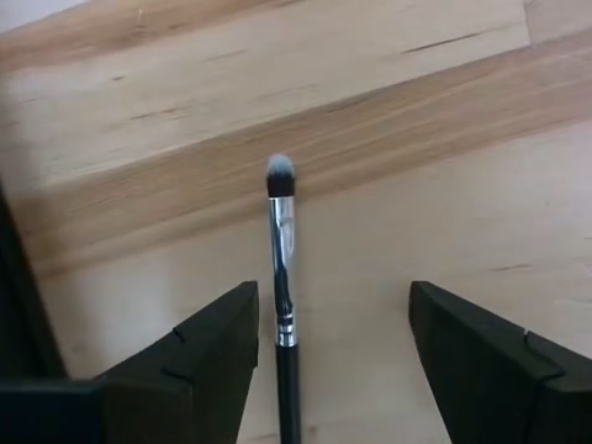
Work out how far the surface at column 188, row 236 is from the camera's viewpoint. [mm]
roughly 121 millimetres
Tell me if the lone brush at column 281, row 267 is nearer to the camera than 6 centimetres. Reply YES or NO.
NO
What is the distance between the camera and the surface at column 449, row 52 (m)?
roughly 0.105 metres
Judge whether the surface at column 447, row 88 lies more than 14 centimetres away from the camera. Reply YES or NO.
NO
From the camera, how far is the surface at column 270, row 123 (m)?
roughly 0.114 metres
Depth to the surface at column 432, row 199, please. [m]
roughly 0.110 metres
